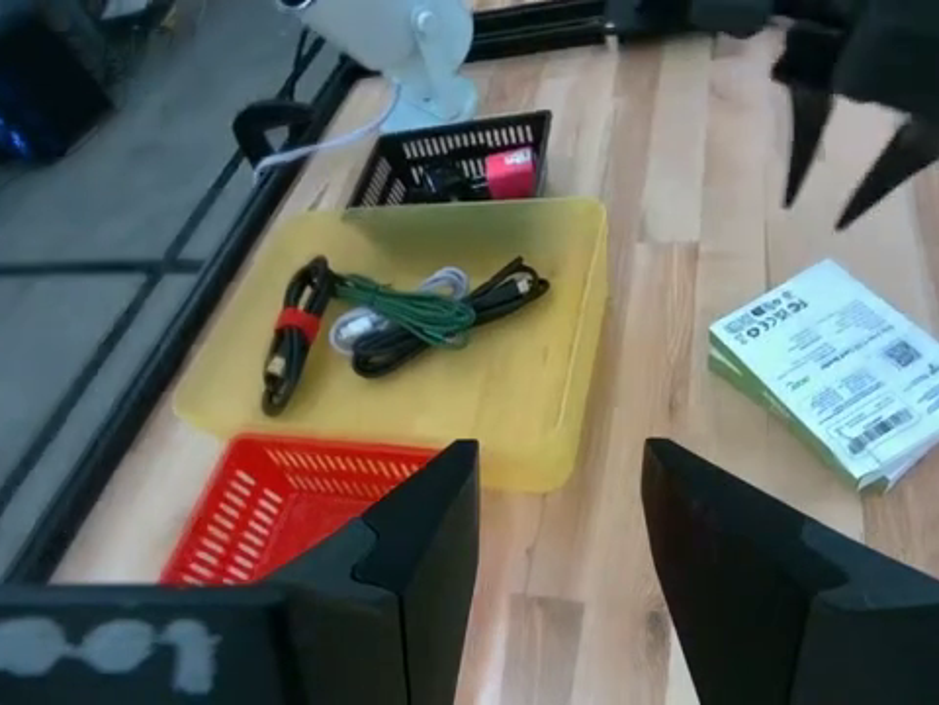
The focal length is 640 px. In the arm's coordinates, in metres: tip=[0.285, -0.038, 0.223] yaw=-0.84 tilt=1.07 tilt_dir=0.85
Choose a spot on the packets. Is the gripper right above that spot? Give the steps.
Packets: at (851, 373)
Spot straight below the gripper: below the image
Offset right in the image: about 0.130 m
Offset up in the image: about 0.152 m
Image right, in the arm's axes = (cos(yaw), sin(yaw)) = (cos(-0.84), sin(-0.84)) = (0.667, -0.745)
Image up, in the arm's axes = (-sin(yaw), cos(yaw)) = (0.745, 0.667)
Move = offset right * image right + offset up * image up = 0.130 * (0.667, -0.745) + 0.152 * (0.745, 0.667) = (0.200, 0.005) m
Target = tip + move = (0.285, -0.038) + (0.200, 0.005) = (0.485, -0.033) m
Length of the move = sqrt(0.200^2 + 0.005^2) = 0.200 m
Lined up (within 0.02 m)? 0.200 >= 0.02, so no
